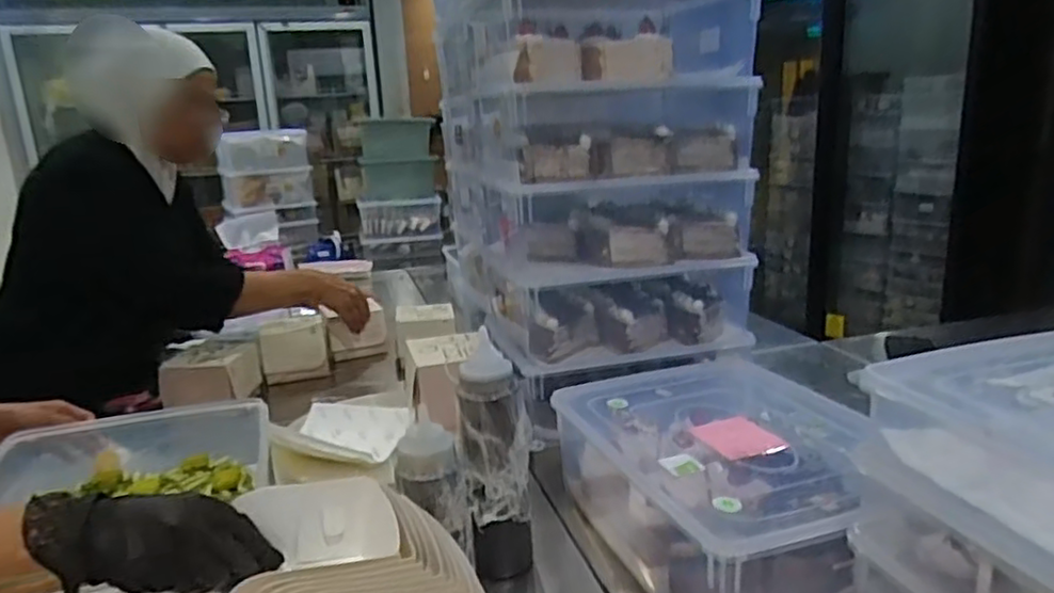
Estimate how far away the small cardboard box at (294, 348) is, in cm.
130.5
